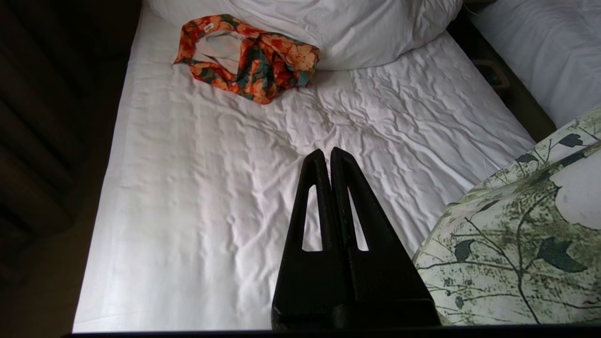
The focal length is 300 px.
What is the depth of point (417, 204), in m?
0.718
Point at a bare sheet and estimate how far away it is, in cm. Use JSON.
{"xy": [211, 188], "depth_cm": 71.4}
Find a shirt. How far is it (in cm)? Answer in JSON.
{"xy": [269, 63], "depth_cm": 85.3}
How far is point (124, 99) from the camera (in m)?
0.880
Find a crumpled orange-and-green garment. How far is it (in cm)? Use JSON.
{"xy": [249, 56], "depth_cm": 85.5}
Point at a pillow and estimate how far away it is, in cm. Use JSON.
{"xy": [357, 27], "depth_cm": 91.3}
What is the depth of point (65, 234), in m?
1.218
